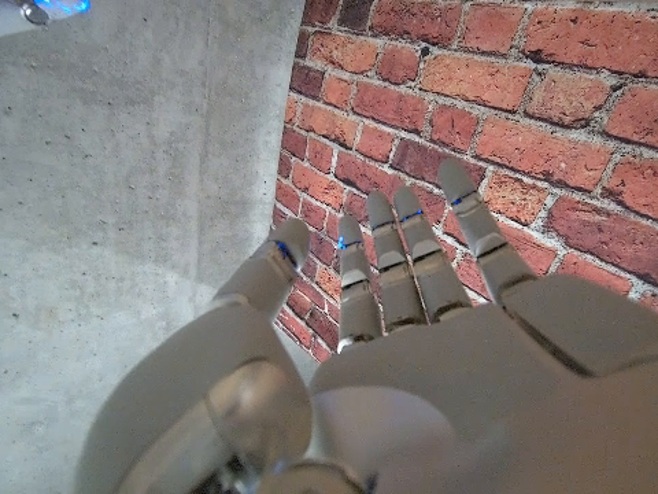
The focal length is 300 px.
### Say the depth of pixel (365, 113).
about 647 millimeters

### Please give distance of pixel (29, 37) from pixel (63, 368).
about 652 millimeters

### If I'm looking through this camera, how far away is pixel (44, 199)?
about 654 millimeters

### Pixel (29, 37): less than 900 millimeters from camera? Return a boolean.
true

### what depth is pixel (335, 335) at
about 817 millimeters

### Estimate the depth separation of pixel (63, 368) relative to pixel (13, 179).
about 192 millimeters

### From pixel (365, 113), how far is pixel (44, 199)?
about 650 millimeters

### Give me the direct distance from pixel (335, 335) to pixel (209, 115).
about 598 millimeters

